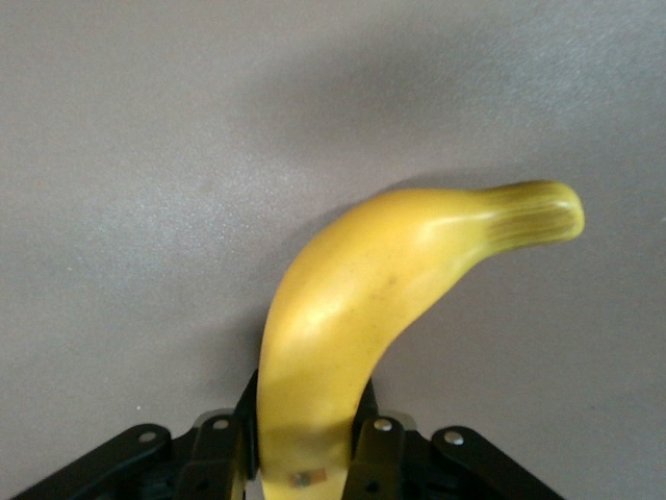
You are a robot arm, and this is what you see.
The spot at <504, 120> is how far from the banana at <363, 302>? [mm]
Just about 76 mm.
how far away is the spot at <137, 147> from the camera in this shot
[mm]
Estimated at 138 mm.
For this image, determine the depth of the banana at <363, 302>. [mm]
About 117 mm from the camera.
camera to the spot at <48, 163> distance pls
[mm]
Maybe 140 mm.
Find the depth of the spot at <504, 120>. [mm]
Close to 132 mm.
